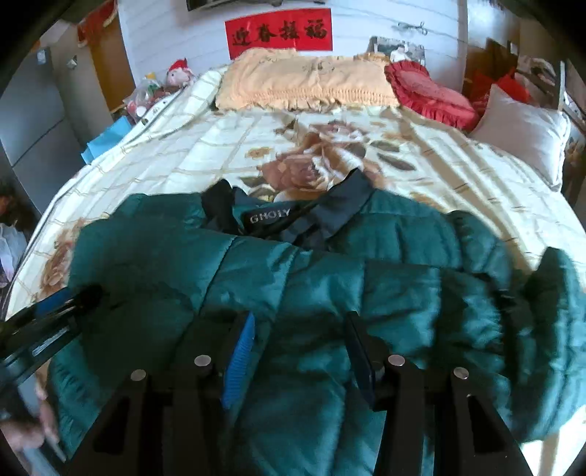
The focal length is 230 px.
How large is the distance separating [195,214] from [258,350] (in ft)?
0.505

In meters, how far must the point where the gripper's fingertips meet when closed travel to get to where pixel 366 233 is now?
0.088

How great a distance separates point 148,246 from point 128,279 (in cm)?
3.1

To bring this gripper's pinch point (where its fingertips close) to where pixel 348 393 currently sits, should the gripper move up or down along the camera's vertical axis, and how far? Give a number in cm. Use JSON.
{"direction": "down", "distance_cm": 3.0}

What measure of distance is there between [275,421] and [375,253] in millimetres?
129

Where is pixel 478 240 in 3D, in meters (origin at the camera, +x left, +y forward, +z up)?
(-0.154, 0.144, 0.017)

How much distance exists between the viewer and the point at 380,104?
582 millimetres

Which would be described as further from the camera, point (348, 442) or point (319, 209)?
point (319, 209)

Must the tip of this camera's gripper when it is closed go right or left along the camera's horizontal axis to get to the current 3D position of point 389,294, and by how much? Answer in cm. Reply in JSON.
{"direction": "right", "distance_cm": 5.2}

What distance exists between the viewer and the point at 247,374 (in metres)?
0.101

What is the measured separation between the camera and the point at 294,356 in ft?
0.352

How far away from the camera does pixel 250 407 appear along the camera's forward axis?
0.091m

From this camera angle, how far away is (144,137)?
0.546 meters

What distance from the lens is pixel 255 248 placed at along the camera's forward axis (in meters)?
0.144

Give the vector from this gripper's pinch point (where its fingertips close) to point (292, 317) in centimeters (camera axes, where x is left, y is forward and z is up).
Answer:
(0.3, -1.1, 0.6)

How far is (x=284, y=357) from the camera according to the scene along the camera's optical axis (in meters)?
0.107

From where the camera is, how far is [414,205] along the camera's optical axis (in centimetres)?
18.0

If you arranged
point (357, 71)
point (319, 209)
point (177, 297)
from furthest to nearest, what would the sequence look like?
point (357, 71) → point (319, 209) → point (177, 297)

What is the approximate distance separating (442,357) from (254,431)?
0.347ft

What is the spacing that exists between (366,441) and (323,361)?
0.164 ft

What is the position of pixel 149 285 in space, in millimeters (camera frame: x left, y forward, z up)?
(99, 130, -17)

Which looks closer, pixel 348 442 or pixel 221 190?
pixel 348 442

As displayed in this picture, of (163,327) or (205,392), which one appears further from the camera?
(163,327)

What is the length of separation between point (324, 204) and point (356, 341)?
12.1 centimetres

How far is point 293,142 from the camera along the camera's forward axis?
1.103ft

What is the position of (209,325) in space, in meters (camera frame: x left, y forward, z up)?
(0.047, 0.115, -0.036)

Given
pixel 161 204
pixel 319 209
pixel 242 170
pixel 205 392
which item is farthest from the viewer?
pixel 242 170
